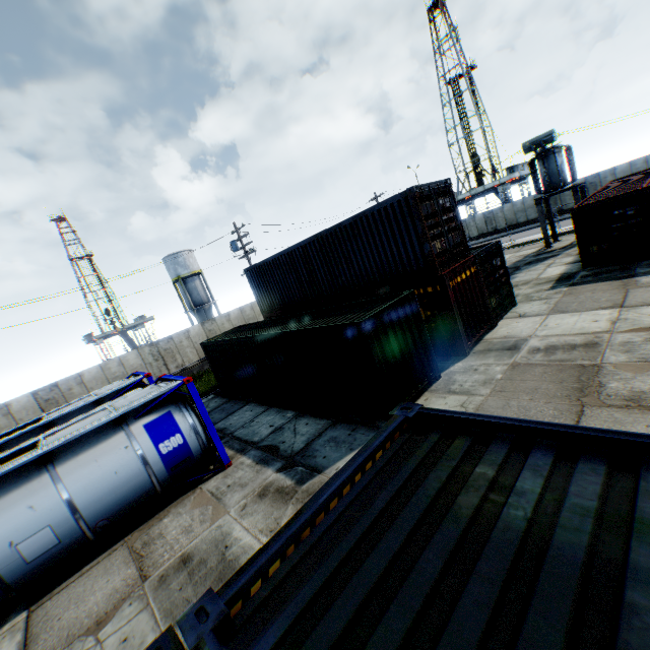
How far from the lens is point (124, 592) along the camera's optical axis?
656 cm

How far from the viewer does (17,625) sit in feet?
22.2

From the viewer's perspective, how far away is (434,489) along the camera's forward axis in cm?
244

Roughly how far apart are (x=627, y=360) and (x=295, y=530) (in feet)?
30.8

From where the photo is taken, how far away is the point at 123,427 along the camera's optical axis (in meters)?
8.54

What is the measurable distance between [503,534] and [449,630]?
62 cm

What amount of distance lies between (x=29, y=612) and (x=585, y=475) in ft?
35.2

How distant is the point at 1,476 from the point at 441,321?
1263 centimetres

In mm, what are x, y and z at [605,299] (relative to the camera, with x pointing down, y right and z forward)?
(-932, 10105, 11695)

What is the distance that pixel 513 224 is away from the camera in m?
42.2

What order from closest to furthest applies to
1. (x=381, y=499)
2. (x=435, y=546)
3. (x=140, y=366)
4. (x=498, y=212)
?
1. (x=435, y=546)
2. (x=381, y=499)
3. (x=140, y=366)
4. (x=498, y=212)

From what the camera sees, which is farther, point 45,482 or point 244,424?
point 244,424

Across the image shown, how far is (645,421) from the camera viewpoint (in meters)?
5.97

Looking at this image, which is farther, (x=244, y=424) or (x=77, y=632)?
(x=244, y=424)

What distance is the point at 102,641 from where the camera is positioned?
18.6 feet

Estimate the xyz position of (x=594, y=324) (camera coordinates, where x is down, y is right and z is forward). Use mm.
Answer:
(-16, 8459, 10195)

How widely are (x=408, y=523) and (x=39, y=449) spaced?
9379 millimetres

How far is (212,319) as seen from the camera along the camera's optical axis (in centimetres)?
2708

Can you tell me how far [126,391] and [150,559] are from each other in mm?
7629

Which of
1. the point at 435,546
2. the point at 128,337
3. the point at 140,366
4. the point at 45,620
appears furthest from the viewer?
the point at 128,337

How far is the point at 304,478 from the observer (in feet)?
26.2

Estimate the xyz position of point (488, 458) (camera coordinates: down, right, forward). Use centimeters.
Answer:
(104, 127, 254)

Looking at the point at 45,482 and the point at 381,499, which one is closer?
the point at 381,499
